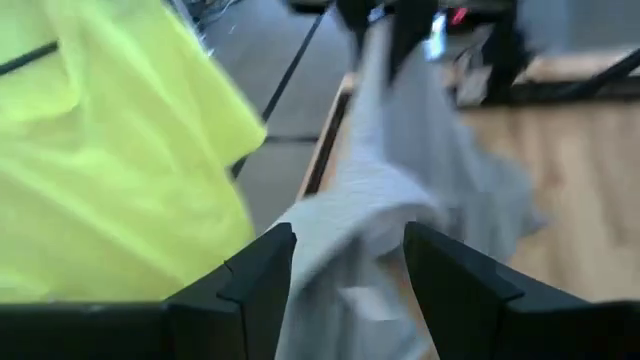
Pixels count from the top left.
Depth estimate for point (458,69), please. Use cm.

About 81.1 centimetres

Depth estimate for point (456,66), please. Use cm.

About 83.3 centimetres

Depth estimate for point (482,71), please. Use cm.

About 72.8 centimetres

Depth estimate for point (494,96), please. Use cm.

About 71.3 centimetres

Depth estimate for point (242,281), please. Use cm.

About 6.5 centimetres

